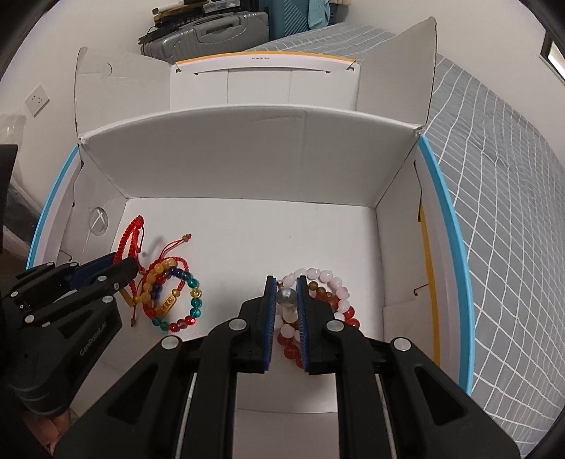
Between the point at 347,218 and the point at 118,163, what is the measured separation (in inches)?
10.50

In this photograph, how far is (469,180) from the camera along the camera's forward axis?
0.943ft

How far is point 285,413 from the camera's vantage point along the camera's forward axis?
0.147 metres

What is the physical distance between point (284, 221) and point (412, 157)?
0.466 feet

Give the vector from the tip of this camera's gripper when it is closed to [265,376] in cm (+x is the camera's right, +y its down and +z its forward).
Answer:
(-2.2, 9.5, 3.4)

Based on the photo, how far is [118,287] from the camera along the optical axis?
11.2cm

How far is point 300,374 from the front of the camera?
16.4cm

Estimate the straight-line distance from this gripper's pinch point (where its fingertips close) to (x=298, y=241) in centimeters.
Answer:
9.6

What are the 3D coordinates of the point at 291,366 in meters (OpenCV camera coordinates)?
(0.002, 0.122, 0.168)

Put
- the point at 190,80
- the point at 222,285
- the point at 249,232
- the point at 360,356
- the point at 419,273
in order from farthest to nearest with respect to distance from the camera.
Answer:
1. the point at 190,80
2. the point at 249,232
3. the point at 222,285
4. the point at 419,273
5. the point at 360,356

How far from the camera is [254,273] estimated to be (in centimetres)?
20.6

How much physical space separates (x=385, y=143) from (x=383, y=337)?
7.00 inches

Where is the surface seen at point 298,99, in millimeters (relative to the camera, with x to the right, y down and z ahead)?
(16, -221, 320)

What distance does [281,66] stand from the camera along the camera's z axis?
0.951 ft

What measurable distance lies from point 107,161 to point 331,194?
25.7 centimetres

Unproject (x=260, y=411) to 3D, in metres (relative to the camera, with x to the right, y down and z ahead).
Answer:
(-0.026, 0.166, 0.147)

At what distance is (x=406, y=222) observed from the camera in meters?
0.163

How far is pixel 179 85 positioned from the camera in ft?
0.980

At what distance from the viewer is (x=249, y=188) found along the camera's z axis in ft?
0.732

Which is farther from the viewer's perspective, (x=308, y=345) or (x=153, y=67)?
(x=153, y=67)

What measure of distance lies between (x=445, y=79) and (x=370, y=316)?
87.4cm

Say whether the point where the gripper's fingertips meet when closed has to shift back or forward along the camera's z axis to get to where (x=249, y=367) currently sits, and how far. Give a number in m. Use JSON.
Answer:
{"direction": "back", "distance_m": 0.065}

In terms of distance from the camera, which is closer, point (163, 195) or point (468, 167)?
point (163, 195)

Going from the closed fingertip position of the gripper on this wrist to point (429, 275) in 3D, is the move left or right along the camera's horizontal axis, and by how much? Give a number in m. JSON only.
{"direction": "right", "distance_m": 0.094}

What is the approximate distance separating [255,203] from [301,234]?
6.2 cm

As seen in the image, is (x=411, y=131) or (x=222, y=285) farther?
(x=222, y=285)

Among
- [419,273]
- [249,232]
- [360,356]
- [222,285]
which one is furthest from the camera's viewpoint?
[249,232]
